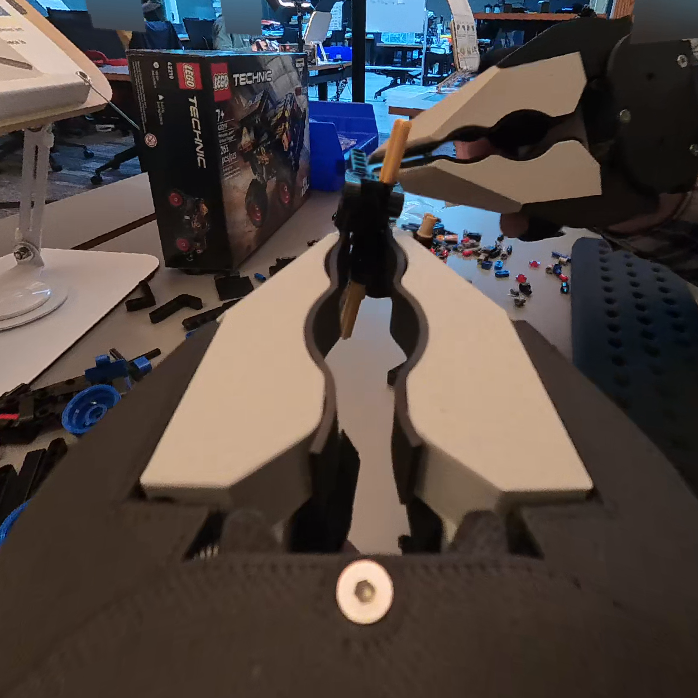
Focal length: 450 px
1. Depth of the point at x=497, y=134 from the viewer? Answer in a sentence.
I'd estimate 19.0 cm.
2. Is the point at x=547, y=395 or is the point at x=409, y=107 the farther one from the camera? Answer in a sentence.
The point at x=409, y=107 sits farther back.
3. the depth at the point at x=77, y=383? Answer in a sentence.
That's 30.9 cm.
